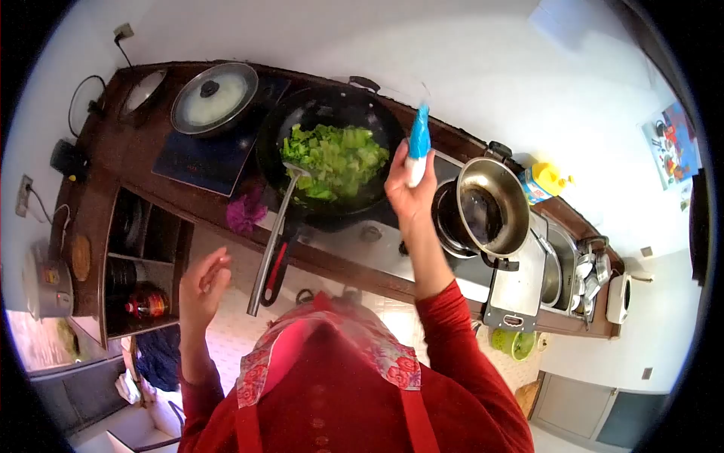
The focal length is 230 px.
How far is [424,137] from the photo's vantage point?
310 mm

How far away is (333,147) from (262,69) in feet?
1.234

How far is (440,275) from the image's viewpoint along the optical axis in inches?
14.14

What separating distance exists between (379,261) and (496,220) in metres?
0.389

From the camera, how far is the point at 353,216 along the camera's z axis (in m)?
0.568

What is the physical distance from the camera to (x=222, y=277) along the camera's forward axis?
26.8 cm

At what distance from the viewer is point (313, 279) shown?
1.450 m

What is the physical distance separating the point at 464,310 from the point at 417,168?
0.791ft

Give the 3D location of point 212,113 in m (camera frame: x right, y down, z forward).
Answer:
(-0.357, -0.286, 0.463)

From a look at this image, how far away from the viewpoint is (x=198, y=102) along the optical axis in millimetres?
440

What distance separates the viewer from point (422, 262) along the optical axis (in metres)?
0.360

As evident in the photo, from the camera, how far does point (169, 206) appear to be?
1.772 feet

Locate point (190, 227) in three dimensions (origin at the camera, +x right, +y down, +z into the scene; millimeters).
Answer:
(-928, 9, 1090)

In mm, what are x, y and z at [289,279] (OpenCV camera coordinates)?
(-398, 331, 1391)

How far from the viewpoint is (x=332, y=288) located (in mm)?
1427

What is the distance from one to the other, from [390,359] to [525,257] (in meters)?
0.699
